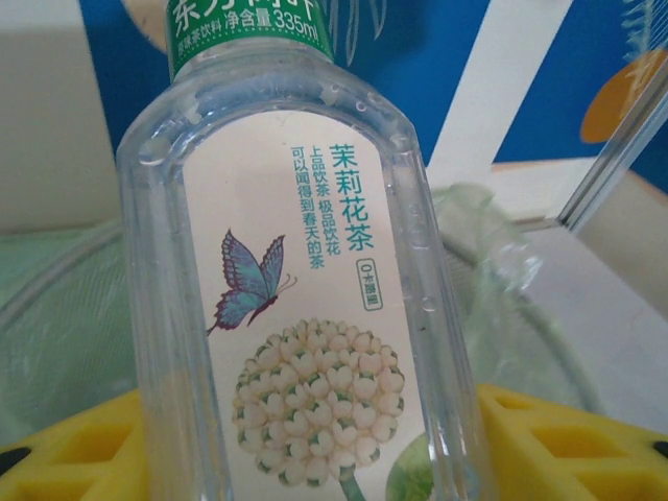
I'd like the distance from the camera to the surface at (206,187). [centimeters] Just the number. 7
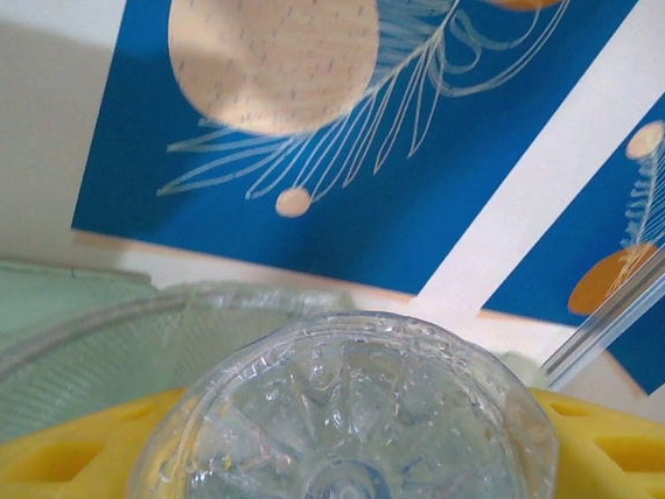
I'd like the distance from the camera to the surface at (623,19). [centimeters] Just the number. 44
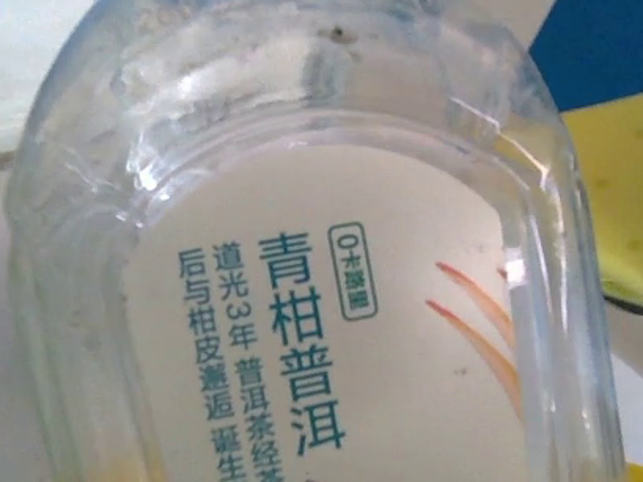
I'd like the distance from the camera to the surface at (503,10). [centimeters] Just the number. 65
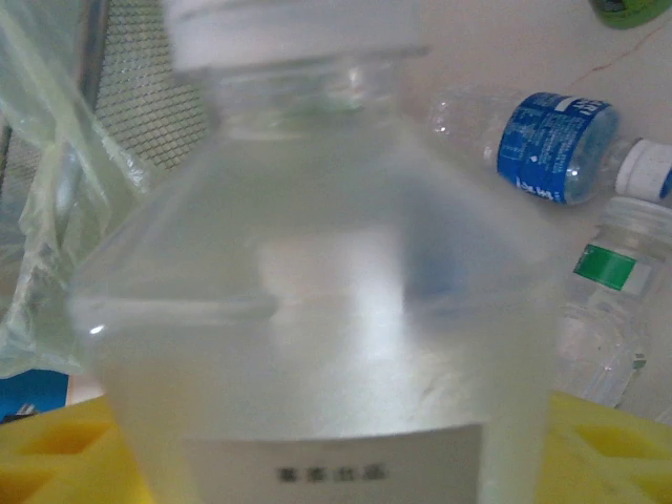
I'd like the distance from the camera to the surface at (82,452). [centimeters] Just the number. 6
